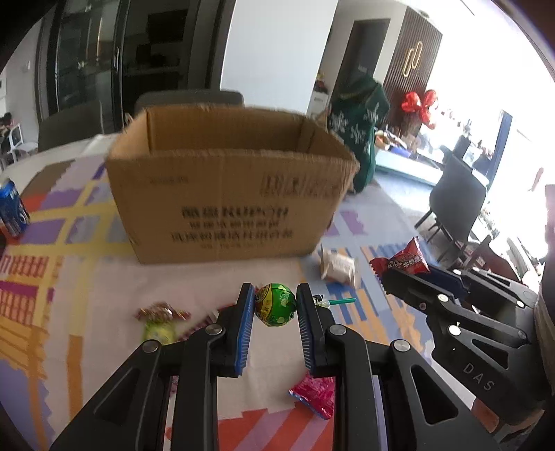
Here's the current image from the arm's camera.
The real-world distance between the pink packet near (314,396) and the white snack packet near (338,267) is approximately 16 centimetres.
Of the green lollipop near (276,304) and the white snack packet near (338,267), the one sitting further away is the white snack packet.
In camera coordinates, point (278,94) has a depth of 117 centimetres.
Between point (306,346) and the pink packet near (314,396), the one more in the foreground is point (306,346).
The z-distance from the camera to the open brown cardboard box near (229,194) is 18 centimetres.
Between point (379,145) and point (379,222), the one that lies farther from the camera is point (379,145).
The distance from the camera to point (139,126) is 19 centimetres.
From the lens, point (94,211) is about 27 centimetres away.
